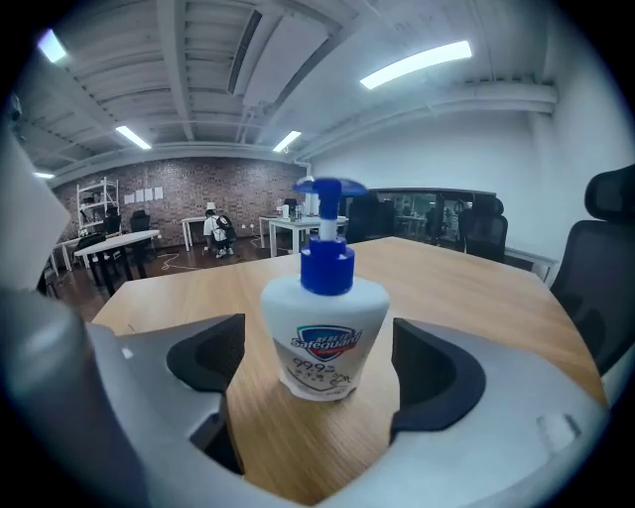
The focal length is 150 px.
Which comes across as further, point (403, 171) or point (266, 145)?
point (266, 145)

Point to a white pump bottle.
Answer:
(324, 326)

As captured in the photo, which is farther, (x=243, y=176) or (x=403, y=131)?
(x=243, y=176)

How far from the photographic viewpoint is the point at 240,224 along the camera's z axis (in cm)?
353.4

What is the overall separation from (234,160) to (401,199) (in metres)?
3.67

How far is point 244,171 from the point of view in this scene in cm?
317.8

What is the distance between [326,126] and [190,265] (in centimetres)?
345.7

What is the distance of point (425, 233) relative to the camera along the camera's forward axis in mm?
1972

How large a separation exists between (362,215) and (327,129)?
89.66 inches

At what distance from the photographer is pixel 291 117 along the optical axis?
2017 mm

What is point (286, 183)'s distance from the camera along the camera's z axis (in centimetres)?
382.9

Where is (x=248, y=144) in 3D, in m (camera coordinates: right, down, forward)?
(-1.520, -2.321, 2.660)

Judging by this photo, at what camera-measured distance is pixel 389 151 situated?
1.99 m

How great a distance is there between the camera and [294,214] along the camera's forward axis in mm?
1560

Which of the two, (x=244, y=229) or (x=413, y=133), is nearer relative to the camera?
(x=413, y=133)

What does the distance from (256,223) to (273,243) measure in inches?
77.74

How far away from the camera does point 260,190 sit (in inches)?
139.40

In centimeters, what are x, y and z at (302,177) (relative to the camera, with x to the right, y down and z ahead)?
(-47.4, -212.6, 400.7)
